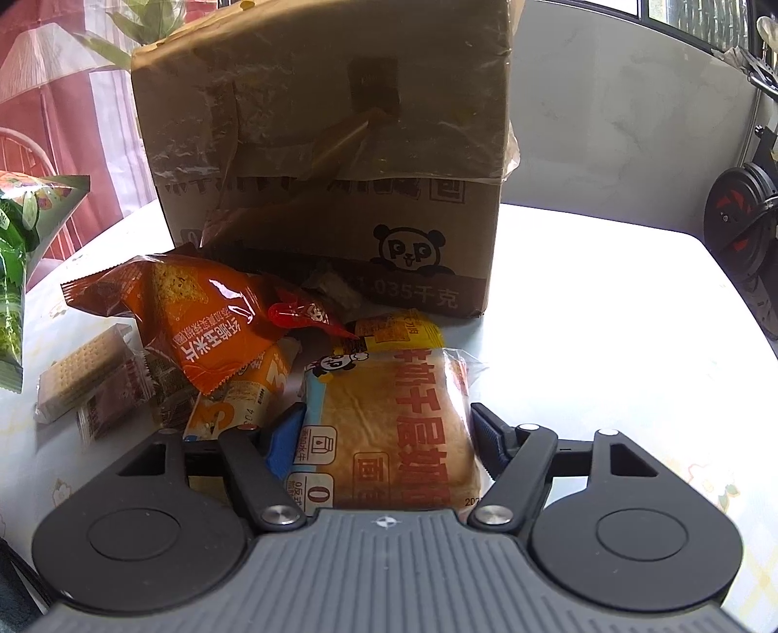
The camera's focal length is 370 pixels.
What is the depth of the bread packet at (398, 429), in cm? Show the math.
Physical size ≈ 5.9 cm
Endpoints: (301, 431), (468, 428)
Size in pixels = √((468 - 301)² + (431 - 428)²) = 167 px
Depth = focal length · physical size / size in pixels = 370 · 5.9 / 167 = 13.1 cm
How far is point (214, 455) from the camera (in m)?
0.084
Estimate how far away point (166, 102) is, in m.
0.203
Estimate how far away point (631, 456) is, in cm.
7.1
